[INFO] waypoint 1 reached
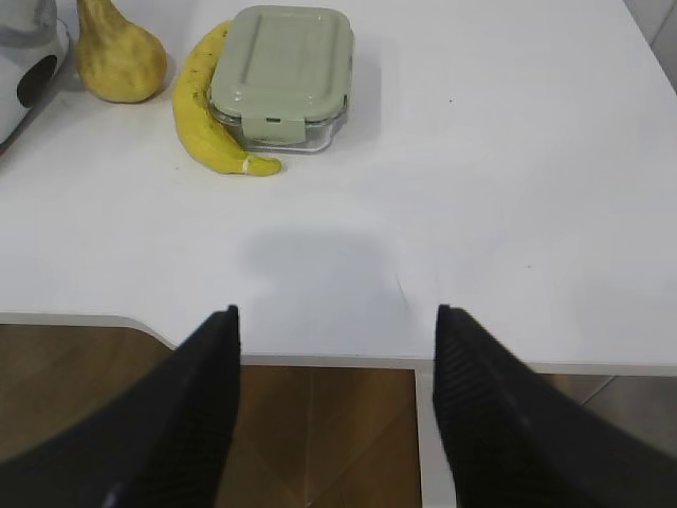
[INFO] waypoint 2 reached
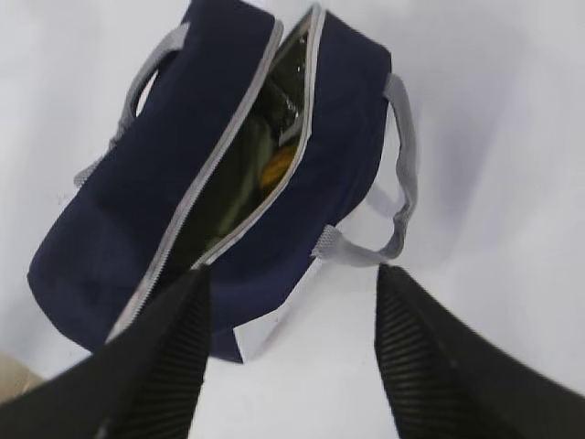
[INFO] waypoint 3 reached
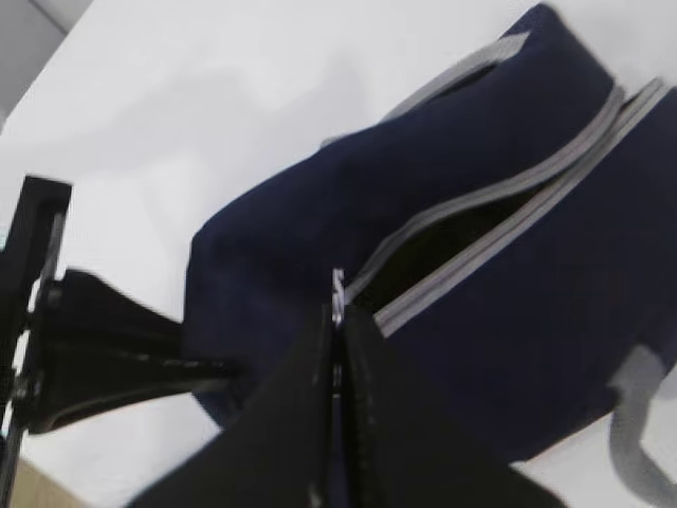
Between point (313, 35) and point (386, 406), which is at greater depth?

point (313, 35)

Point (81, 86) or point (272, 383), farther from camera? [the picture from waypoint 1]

point (272, 383)

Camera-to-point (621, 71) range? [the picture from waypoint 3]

15.9 inches

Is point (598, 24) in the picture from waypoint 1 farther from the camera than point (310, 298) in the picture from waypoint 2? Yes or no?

yes

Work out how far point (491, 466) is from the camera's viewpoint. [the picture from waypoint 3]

2.5 inches

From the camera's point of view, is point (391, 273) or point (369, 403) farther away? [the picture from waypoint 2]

point (369, 403)

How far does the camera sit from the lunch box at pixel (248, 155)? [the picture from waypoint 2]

15.5 inches

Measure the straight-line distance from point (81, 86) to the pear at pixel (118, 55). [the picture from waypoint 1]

3.1 inches

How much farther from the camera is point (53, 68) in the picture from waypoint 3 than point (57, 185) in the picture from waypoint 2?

7.5 inches

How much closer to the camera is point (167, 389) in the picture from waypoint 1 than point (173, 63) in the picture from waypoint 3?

20.0 inches

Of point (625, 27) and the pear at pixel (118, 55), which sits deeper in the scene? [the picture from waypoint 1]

point (625, 27)

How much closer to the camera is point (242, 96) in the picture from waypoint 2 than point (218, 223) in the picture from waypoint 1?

5.0 inches

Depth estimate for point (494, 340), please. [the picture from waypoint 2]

15.1 inches

